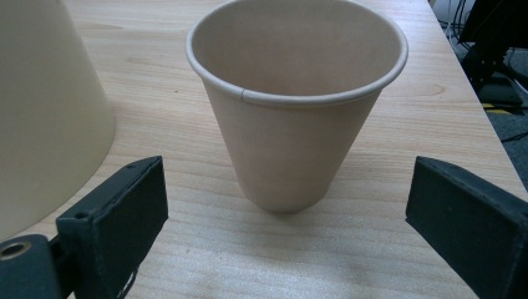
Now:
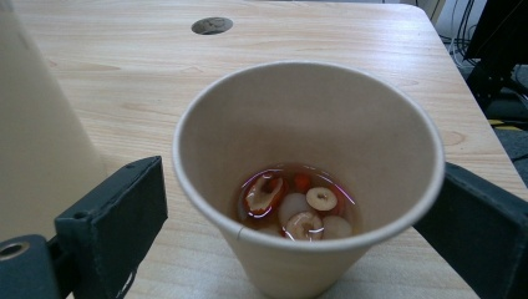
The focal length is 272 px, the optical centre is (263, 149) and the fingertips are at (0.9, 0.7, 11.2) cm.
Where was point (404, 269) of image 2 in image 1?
[381, 189]
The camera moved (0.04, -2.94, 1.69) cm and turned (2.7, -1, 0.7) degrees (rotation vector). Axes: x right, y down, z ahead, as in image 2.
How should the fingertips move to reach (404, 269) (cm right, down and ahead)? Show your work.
Same point in image 1: (381, 189)
Lens distortion: small
Corrected for the turn = (381, 189) rotated by (-2.7, 1, -0.7) degrees = (388, 201)
Shift in y = 201 - 269 = -68 px
Pixels from centre = 201 - 149 = 52 px
Depth = (focal length * move down - pixels from centre * move ahead) / shift = (272 * (-2.94) - 52 * 1.69) / (-68) = (-799.68 - 87.88) / (-68) = -887.56 / (-68) = 13.1 cm
Right of the camera ≈ 6.9 cm
Down from the camera ≈ 5.9 cm
From the fingertips = (right, down, depth) - fingertips = (6.9, 5.9, 13.1) - (0.9, 0.7, 11.2) = (6.0, 5.2, 1.9) cm
Would the fingertips close on that exact spot? no
